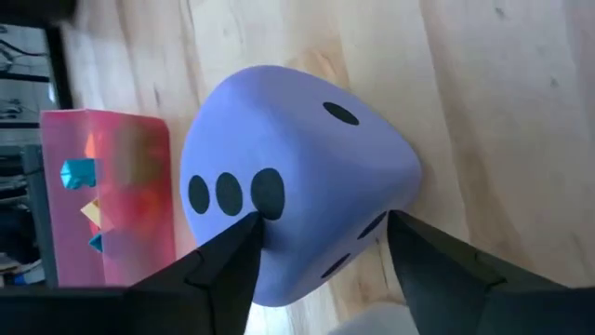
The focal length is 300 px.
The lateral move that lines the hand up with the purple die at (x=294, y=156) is 0.5 inches left.
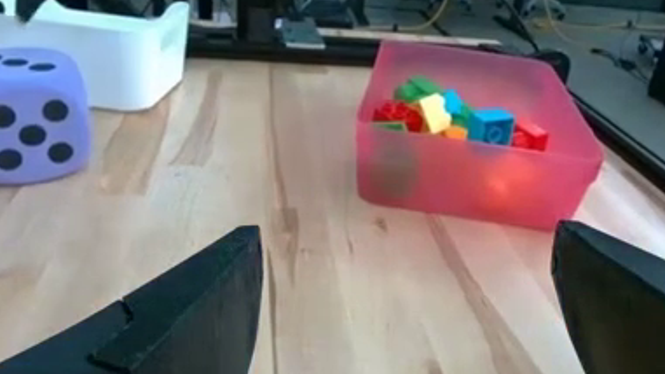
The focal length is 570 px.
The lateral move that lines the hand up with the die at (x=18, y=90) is 9.8 inches left.
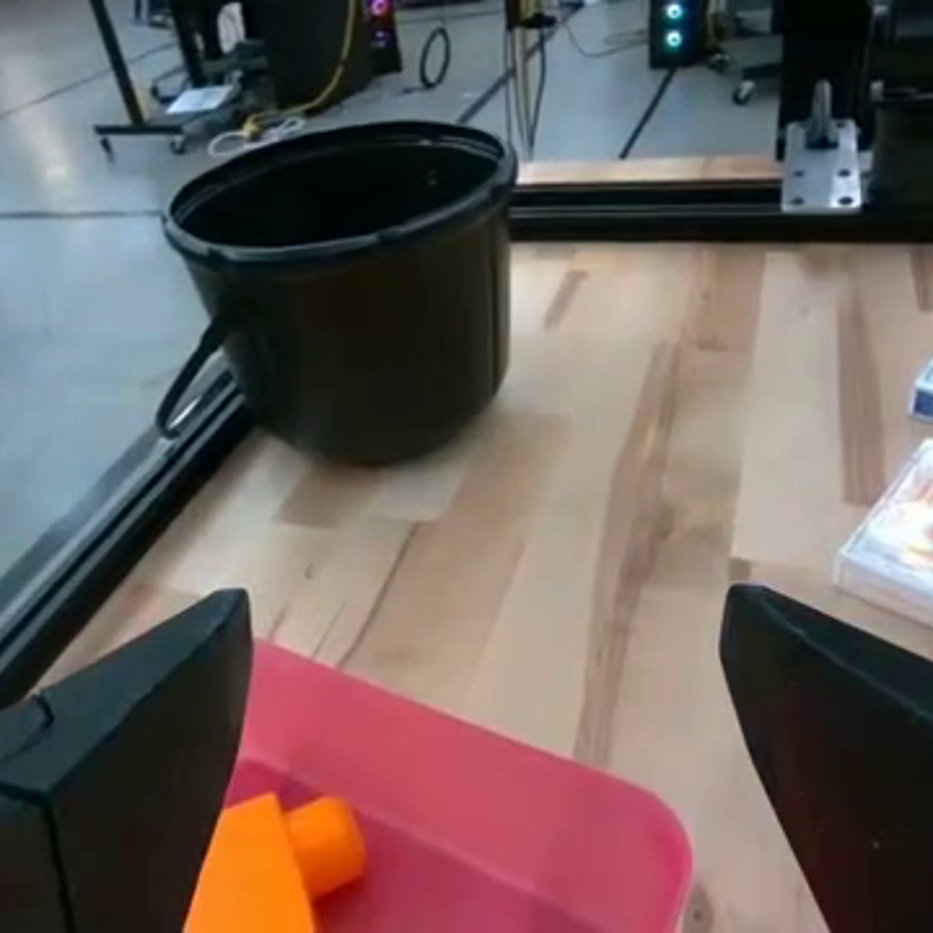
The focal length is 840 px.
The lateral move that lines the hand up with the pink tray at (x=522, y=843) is 0.8 inches right.
